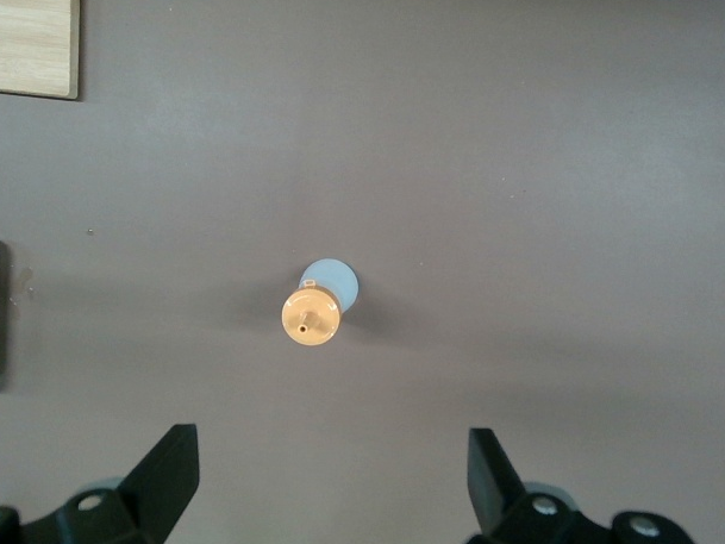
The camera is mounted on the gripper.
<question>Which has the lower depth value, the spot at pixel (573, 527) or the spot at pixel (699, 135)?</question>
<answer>The spot at pixel (573, 527)</answer>
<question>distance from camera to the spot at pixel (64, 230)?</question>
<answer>578 millimeters</answer>
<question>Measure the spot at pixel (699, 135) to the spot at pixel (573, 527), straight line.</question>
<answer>594 millimeters</answer>
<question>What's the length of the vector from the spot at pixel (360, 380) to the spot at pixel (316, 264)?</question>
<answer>160 millimeters</answer>
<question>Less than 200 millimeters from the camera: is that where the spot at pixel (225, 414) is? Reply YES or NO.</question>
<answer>NO</answer>
